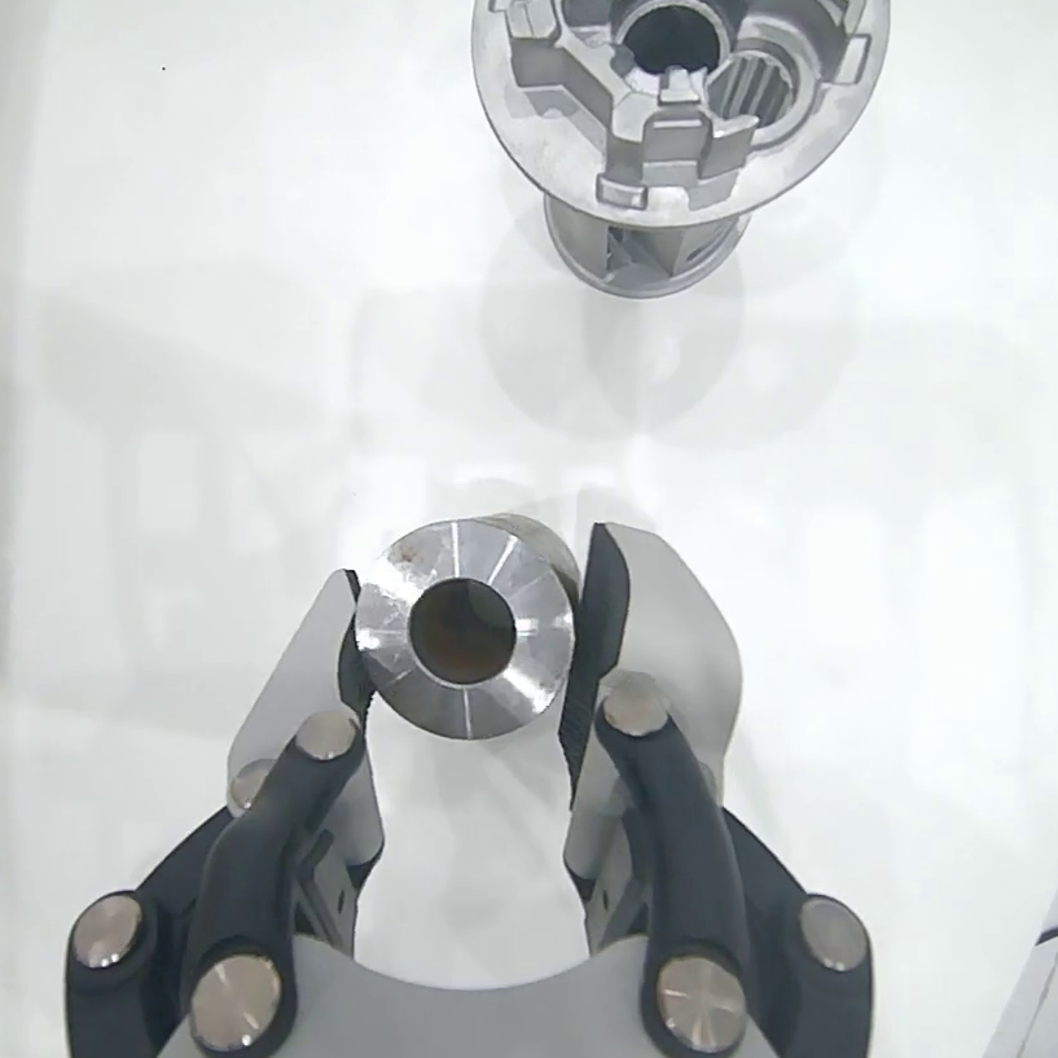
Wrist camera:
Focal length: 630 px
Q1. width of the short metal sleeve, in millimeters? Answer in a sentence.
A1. I'd estimate 37 millimetres.

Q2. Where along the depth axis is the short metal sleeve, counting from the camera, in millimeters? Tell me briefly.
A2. 111 millimetres.

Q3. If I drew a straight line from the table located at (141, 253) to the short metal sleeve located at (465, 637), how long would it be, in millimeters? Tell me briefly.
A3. Roughly 135 millimetres in a straight line.

